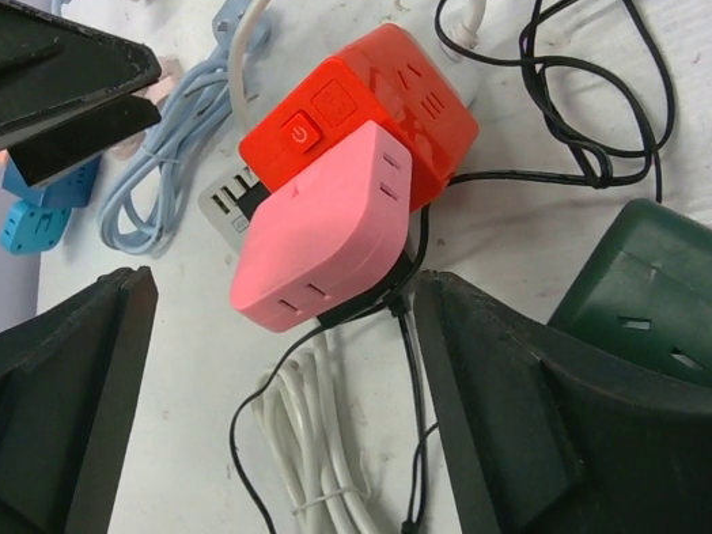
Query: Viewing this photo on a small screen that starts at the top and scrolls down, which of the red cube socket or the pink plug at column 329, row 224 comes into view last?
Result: The pink plug
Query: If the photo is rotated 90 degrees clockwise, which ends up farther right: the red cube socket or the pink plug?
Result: The red cube socket
